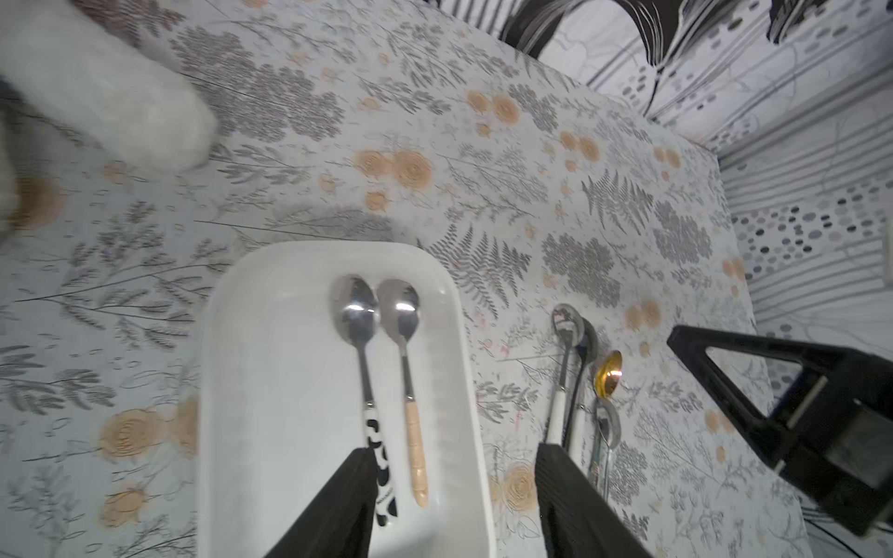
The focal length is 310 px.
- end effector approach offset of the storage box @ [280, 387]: 11.4 cm
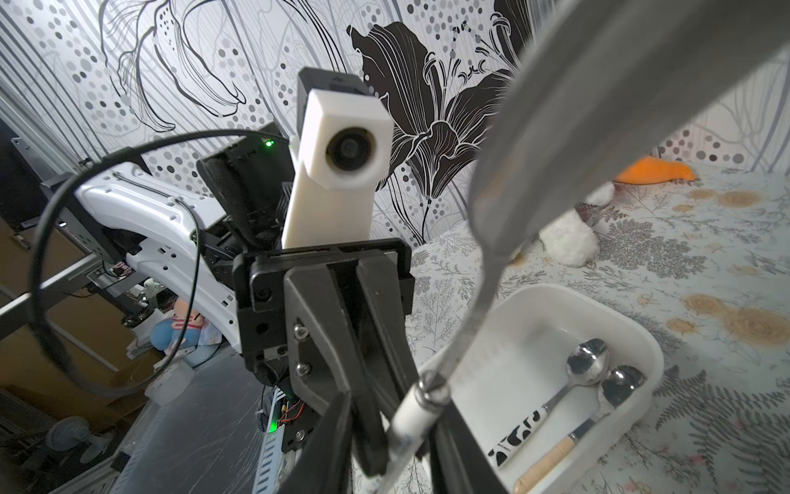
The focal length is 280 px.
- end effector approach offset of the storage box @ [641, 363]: 13.5 cm
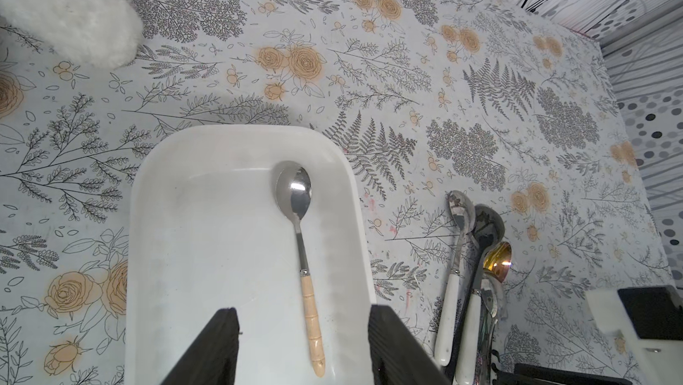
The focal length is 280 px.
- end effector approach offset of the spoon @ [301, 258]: 12.9 cm
